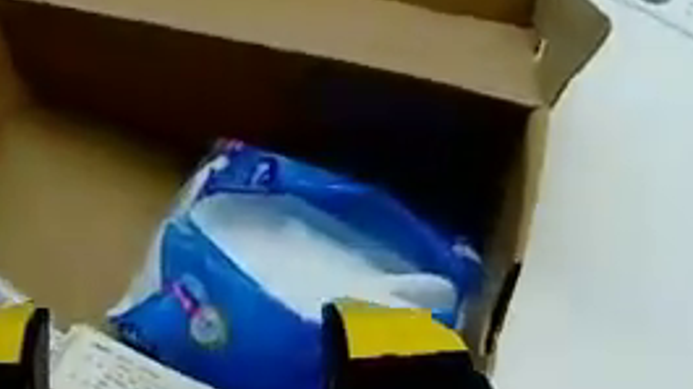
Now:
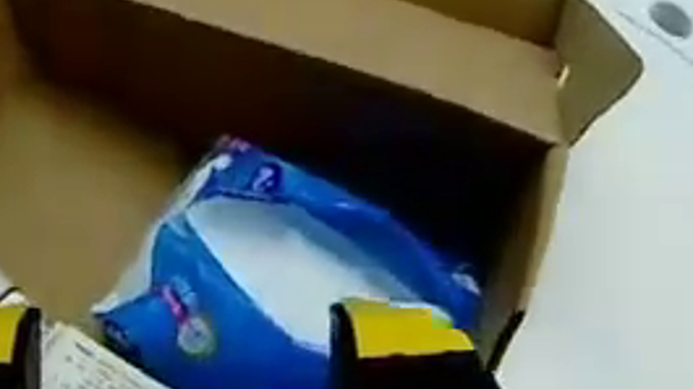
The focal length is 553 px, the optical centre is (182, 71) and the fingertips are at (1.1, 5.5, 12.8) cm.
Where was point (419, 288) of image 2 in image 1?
[421, 261]
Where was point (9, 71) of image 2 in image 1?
[6, 103]
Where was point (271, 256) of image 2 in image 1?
[274, 245]
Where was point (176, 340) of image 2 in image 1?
[189, 332]
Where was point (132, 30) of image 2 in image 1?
[123, 46]
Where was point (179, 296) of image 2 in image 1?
[189, 291]
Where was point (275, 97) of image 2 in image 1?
[265, 97]
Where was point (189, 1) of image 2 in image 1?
[176, 14]
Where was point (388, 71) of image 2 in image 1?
[370, 59]
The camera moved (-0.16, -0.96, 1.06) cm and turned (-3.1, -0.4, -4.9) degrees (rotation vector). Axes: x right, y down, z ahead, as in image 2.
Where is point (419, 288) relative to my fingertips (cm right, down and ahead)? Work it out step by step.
In image 1: (421, 261)
Lens distortion: too large to triangulate
Depth ≈ 15.9 cm
Right of the camera ≈ 7.8 cm
Down from the camera ≈ 7.1 cm
Offset = (right, down, depth) − fingertips = (7.8, 7.1, 15.9) − (1.1, 5.5, 12.8) = (6.7, 1.6, 3.1) cm
Between the fingers? no
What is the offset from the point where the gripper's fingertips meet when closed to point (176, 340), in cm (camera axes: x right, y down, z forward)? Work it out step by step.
In image 1: (189, 332)
Lens distortion: noticeable, but triangulation still works here
Without the rotation = (189, 332) rotated by (3.1, 0.4, 4.9) degrees = (172, 296)
Shift in y = 296 − 340 = -44 px
Pixels from centre = 296 − 71 = 225 px
Depth = (focal length × move down − pixels from centre × move ahead) ÷ shift = (553 × (-0.96) − 225 × 1.06) ÷ (-44) = (-530.88 − 238.5) ÷ (-44) = -769.38 ÷ (-44) = 17.5 cm
Right of the camera ≈ -0.2 cm
Down from the camera ≈ 9.3 cm
Offset = (right, down, depth) − fingertips = (-0.2, 9.3, 17.5) − (1.1, 5.5, 12.8) = (-1.3, 3.8, 4.7) cm
Between the fingers? no
